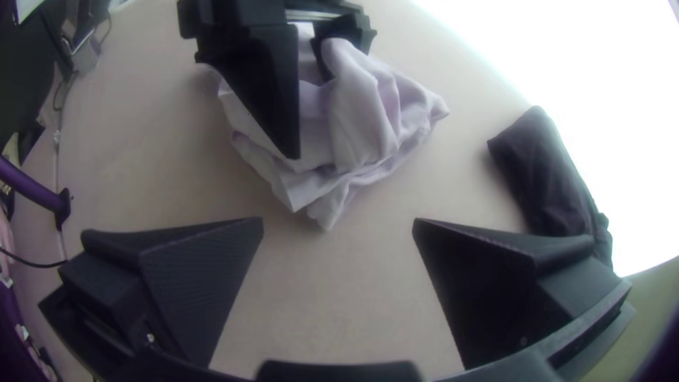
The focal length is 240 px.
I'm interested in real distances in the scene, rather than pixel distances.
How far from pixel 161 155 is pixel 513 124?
17.30 inches

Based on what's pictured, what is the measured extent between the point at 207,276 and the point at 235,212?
0.519 feet

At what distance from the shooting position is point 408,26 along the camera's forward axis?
37.0 centimetres

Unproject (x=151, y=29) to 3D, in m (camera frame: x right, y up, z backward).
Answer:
(-0.380, 0.268, -0.322)

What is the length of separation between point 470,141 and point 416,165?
92mm

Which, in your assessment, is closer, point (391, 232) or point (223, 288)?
point (223, 288)

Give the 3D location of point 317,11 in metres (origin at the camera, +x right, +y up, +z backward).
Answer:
(-0.015, 0.100, -0.139)

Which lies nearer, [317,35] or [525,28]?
[317,35]

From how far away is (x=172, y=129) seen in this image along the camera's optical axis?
23.6 cm

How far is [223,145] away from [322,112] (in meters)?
0.140

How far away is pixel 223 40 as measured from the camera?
0.323 ft

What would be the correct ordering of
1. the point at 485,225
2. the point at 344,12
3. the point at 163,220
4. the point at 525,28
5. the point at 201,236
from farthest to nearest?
the point at 525,28 → the point at 485,225 → the point at 163,220 → the point at 344,12 → the point at 201,236

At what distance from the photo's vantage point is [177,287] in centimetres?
4.7

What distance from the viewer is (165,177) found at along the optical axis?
212 millimetres

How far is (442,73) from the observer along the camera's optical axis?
323mm

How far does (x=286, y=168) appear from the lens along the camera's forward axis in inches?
6.77

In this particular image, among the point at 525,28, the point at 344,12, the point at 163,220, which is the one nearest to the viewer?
the point at 344,12

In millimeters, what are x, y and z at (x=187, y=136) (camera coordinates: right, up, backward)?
(-172, 29, -234)

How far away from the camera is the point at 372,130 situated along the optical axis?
0.477ft

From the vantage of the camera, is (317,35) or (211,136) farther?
(211,136)

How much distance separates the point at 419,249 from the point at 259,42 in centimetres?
11.6

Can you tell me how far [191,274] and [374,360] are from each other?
195mm

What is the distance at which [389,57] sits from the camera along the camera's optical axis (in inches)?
12.64
